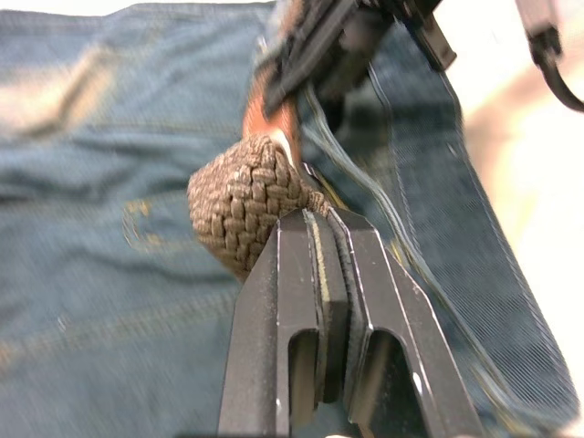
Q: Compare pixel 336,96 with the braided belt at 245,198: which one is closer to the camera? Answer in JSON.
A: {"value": "braided belt at 245,198"}
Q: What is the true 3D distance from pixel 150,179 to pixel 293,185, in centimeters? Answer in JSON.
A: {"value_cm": 17.6}
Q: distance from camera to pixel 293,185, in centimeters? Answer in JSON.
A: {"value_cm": 10.3}
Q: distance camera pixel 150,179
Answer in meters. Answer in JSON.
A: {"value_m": 0.248}
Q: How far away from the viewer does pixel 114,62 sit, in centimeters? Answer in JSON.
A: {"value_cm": 36.2}
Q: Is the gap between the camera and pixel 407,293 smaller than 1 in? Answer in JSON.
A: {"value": false}
